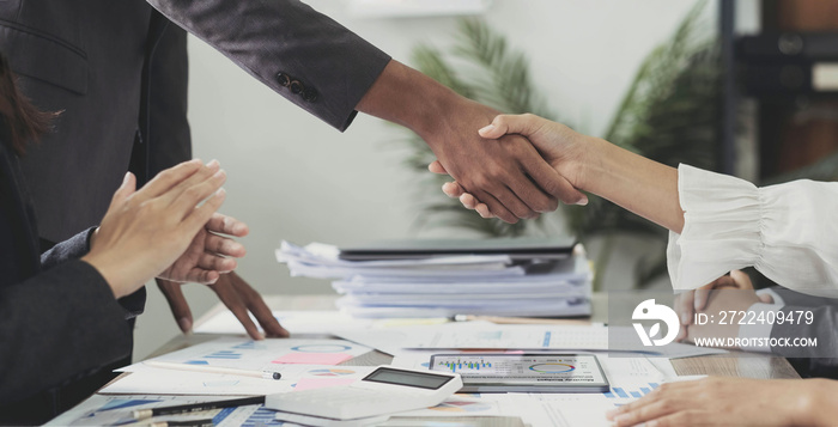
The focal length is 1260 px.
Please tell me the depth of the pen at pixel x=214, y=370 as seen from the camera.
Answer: 4.1 feet
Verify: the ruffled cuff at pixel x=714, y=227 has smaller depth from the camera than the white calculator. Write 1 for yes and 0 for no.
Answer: 0
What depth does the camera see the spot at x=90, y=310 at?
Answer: 3.4 feet
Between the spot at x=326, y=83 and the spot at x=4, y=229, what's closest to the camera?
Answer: the spot at x=4, y=229
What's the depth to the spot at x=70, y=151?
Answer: 4.7 feet
